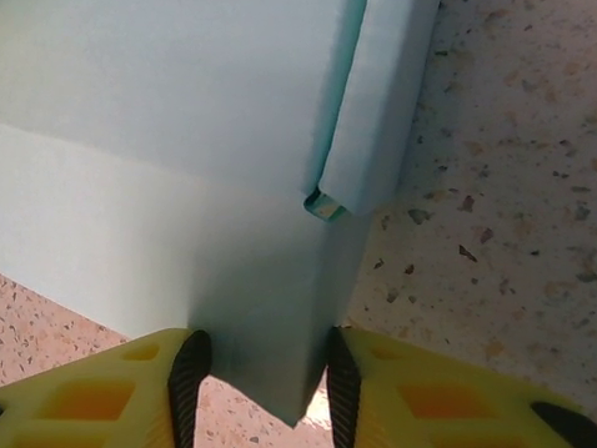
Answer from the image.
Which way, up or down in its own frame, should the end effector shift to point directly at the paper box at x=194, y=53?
up
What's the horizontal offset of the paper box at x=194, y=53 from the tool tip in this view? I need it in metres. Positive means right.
-0.012
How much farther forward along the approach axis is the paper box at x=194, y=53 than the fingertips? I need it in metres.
0.019
